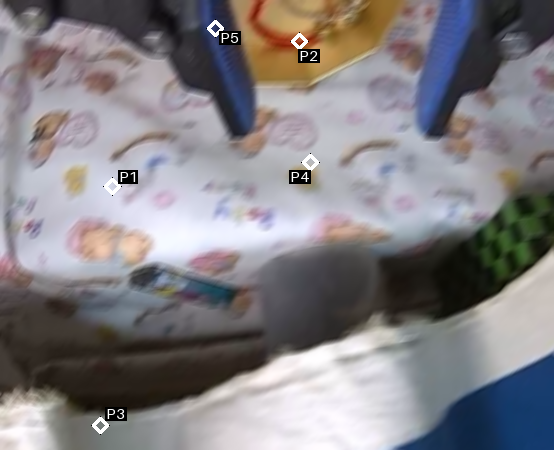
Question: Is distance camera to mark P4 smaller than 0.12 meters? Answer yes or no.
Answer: no

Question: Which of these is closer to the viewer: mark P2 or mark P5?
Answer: Mark P5 is closer.

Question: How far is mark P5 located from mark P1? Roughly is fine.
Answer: It comes to 0.17 meters.

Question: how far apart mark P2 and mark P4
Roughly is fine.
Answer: approx 0.09 meters

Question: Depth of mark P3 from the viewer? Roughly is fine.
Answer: 0.21 meters or so.

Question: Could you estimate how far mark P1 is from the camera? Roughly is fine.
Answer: Somewhere near 0.22 meters.

